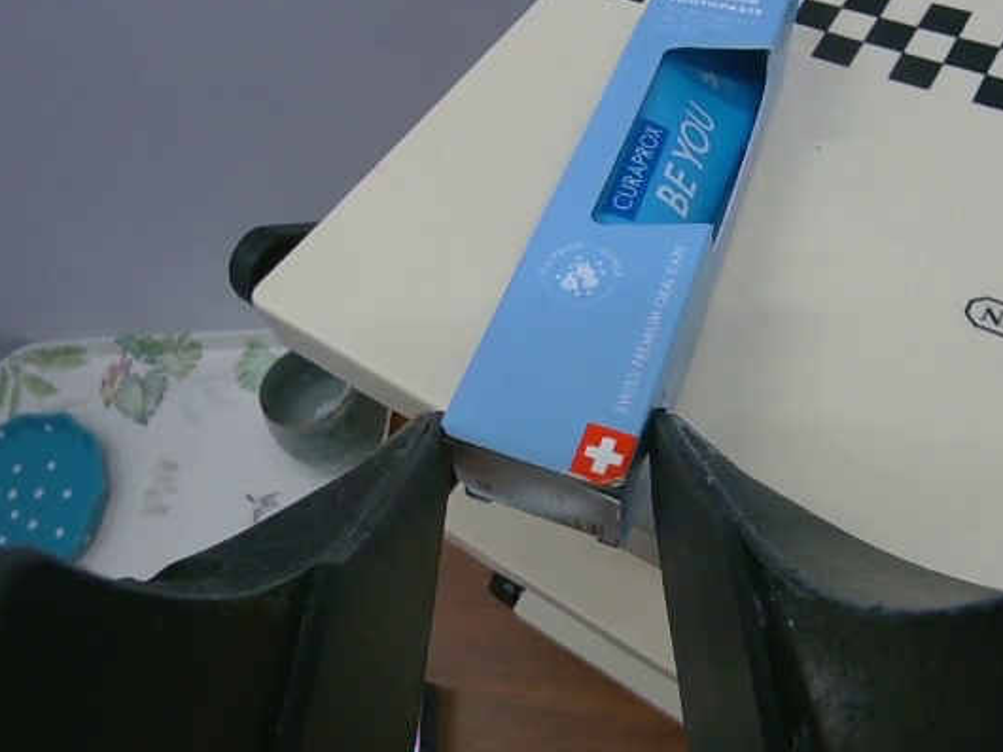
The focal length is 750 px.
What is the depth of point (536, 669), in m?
0.553
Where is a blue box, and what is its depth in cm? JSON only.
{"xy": [585, 347], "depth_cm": 14.9}
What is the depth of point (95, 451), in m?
0.683
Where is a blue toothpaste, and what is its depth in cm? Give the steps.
Pixel: (689, 133)
Opposite edges: (634, 122), (740, 163)
Apparent size = √((740 − 634)² + (163 − 122)²) = 114 px
True size ≈ 2.9 cm
Depth = focal length × true size ÷ apparent size = 750 × 2.9 ÷ 114 = 19.1 cm
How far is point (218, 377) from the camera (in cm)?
73.0
